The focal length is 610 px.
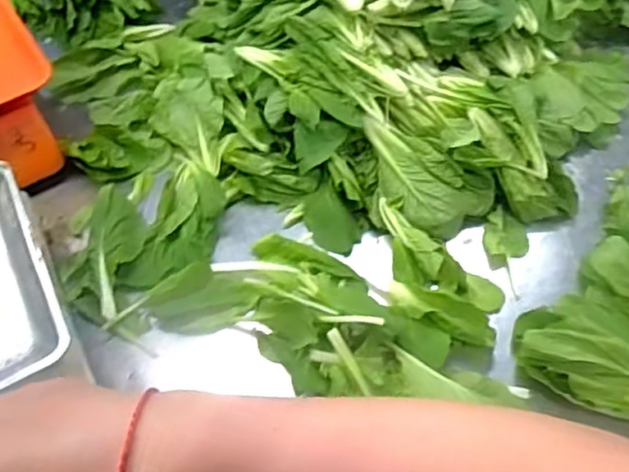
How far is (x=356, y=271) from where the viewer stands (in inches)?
25.90

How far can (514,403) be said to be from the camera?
552 millimetres

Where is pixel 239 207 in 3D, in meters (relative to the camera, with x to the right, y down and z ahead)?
(-0.087, -0.035, 0.720)

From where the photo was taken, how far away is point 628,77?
789mm

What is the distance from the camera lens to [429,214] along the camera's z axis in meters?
0.66

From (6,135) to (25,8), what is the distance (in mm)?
342

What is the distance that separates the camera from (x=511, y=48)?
77.9 centimetres

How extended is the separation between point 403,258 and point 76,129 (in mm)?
530

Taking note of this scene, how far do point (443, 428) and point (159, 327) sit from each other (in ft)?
1.49

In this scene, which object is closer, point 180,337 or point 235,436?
point 235,436

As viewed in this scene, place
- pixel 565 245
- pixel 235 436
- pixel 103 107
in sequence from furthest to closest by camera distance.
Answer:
pixel 103 107 → pixel 565 245 → pixel 235 436

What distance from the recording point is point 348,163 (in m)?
0.68

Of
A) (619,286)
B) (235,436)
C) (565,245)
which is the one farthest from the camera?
(565,245)

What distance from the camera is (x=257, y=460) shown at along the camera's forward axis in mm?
223

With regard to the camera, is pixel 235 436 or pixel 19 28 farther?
pixel 19 28

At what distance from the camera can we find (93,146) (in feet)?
2.42

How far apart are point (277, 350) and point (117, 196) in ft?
0.88

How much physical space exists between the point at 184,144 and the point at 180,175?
0.146 feet

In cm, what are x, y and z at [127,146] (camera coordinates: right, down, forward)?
(-23.0, -11.3, 76.4)

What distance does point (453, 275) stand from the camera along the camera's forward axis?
0.61 meters

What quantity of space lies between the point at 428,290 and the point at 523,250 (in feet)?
0.40

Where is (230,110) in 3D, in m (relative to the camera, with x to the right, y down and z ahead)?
(-0.099, -0.152, 0.730)

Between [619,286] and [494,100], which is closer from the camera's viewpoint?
[619,286]
